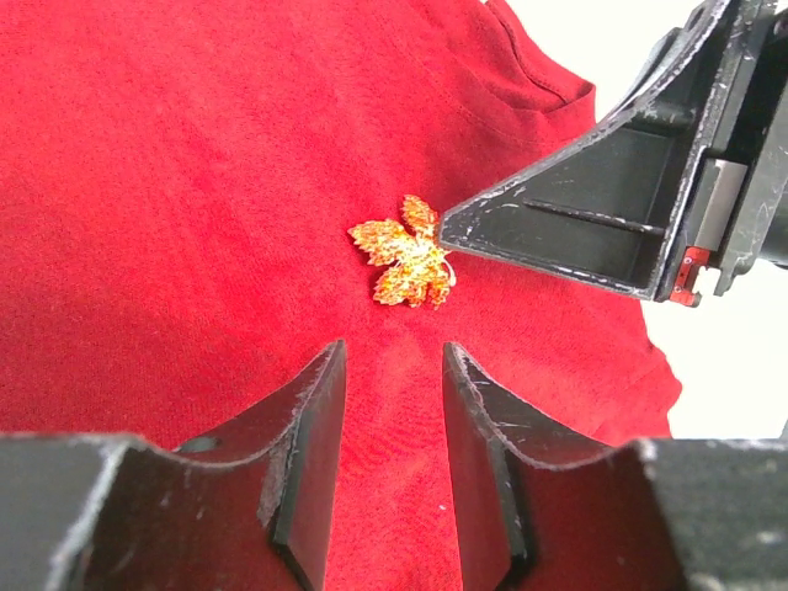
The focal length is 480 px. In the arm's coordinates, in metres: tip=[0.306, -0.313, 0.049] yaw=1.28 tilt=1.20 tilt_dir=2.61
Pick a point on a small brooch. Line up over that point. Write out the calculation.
Small brooch: at (420, 277)
Where the gripper would land: (341, 367)
Offset right in the image ~ 0.032 m
Offset up in the image ~ 0.038 m
Image right, in the arm's axes = (cos(yaw), sin(yaw)) = (cos(1.28), sin(1.28)) = (0.287, 0.958)
Image up, in the arm's axes = (-sin(yaw), cos(yaw)) = (-0.958, 0.287)
Move = offset right * image right + offset up * image up = 0.032 * (0.287, 0.958) + 0.038 * (-0.958, 0.287) = (-0.027, 0.042) m
Goal = tip + move = (0.306, -0.313) + (-0.027, 0.042) = (0.279, -0.271) m
Distance to move = sqrt((-0.027)**2 + 0.042**2) = 0.050 m
Lined up before the move (within 0.02 m)? 0.050 >= 0.02, so no
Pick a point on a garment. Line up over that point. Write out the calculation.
Garment: at (195, 148)
Where the gripper would land: (341, 367)
Offset right in the image ~ -0.058 m
Offset up in the image ~ 0.073 m
Image right, in the arm's axes = (cos(yaw), sin(yaw)) = (cos(1.28), sin(1.28)) = (0.287, 0.958)
Image up, in the arm's axes = (-sin(yaw), cos(yaw)) = (-0.958, 0.287)
Move = offset right * image right + offset up * image up = -0.058 * (0.287, 0.958) + 0.073 * (-0.958, 0.287) = (-0.087, -0.035) m
Goal = tip + move = (0.306, -0.313) + (-0.087, -0.035) = (0.219, -0.348) m
Distance to move = sqrt((-0.087)**2 + (-0.035)**2) = 0.094 m
Lined up before the move (within 0.02 m)? 0.094 >= 0.02, so no
